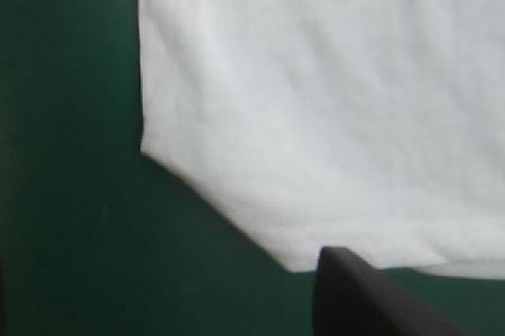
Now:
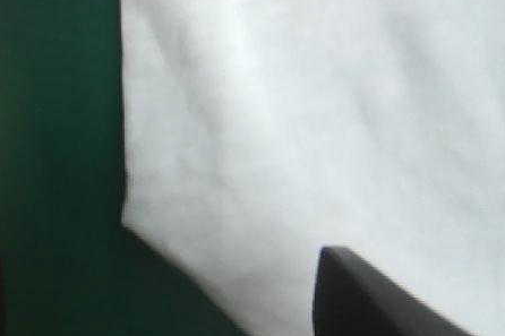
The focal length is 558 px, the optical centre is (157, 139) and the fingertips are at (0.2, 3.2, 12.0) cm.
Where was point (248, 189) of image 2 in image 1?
[221, 122]
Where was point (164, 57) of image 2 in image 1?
[165, 46]
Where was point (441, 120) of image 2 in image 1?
[340, 82]
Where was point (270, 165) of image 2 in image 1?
[233, 108]
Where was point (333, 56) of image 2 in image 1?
[269, 44]
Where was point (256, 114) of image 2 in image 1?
[224, 77]
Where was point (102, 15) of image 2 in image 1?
[127, 22]
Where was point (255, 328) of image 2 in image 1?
[228, 211]
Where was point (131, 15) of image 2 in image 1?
[145, 22]
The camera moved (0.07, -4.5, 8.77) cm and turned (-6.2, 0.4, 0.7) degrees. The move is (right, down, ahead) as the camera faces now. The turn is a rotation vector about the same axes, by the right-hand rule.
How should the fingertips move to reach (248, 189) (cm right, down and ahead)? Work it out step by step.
In image 1: (221, 122)
Lens distortion: small
With the camera's turn undone = (221, 122) rotated by (6.2, -0.4, -0.7) degrees = (217, 60)
Parallax in y = 60 - 189 = -129 px
Pixels from centre = 60 - 139 = -79 px
Depth = (focal length * move down - pixels from centre * move ahead) / parallax = (558 * (-4.5) - (-79) * 8.77) / (-129) = (-2511 - (-692.83)) / (-129) = -1818.17 / (-129) = 14.1 cm
Right of the camera = (x - centre x) * depth / focal length = (248 - 157) * 14.1 / 558 = 2.3 cm
Down from the camera = (y - centre y) * depth / focal length = (189 - 139) * 14.1 / 558 = 1.3 cm
Offset = (right, down, depth) - fingertips = (2.3, 1.3, 14.1) - (0.2, 3.2, 12.0) = (2.1, -1.9, 2.1) cm
Is that point where the fingertips would close? no
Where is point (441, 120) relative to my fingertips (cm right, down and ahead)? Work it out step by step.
In image 1: (340, 82)
Lens distortion: small
With the camera's turn undone = (340, 82) rotated by (6.2, -0.4, -0.7) degrees = (338, 18)
Parallax in x = 338 - 441 = -103 px
Pixels from centre = 338 - 157 = 181 px
Depth = (focal length * move right - pixels from centre * move ahead) / parallax = (558 * 0.07 - 181 * 8.77) / (-103) = (39.06 - 1587.37) / (-103) = -1548.31 / (-103) = 15.0 cm
Right of the camera = (x - centre x) * depth / focal length = (441 - 157) * 15.0 / 558 = 7.6 cm
Down from the camera = (y - centre y) * depth / focal length = (120 - 139) * 15.0 / 558 = -0.5 cm
Offset = (right, down, depth) - fingertips = (7.6, -0.5, 15.0) - (0.2, 3.2, 12.0) = (7.4, -3.7, 3.0) cm
Is that point where the fingertips would close? no
